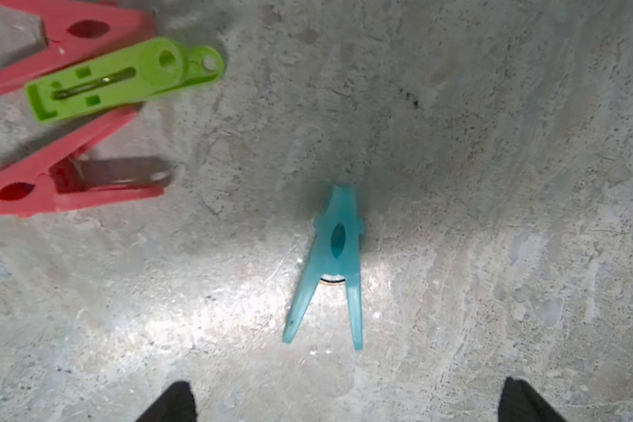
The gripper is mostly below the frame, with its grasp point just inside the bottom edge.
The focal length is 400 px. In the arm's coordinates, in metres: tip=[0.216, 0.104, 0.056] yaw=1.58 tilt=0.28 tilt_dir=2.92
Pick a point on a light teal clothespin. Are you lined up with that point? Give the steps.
Light teal clothespin: pixel (334, 257)
Where the gripper would land: (328, 293)
Offset right in the image ≈ 0.002 m
Offset up in the image ≈ 0.017 m
Image right, in the arm's axes = (cos(yaw), sin(yaw)) = (cos(1.58), sin(1.58)) = (-0.009, 1.000)
Image up, in the arm's axes = (-sin(yaw), cos(yaw)) = (-1.000, -0.009)
Move = offset right × image right + offset up × image up = 0.002 × (-0.009, 1.000) + 0.017 × (-1.000, -0.009) = (-0.017, 0.002) m
New position = tip + move = (0.216, 0.104) + (-0.017, 0.002) = (0.199, 0.106) m
Length of the move = √((-0.017)² + 0.002²) = 0.017 m
Lined up (within 0.02 m)? 0.017 < 0.02, so yes
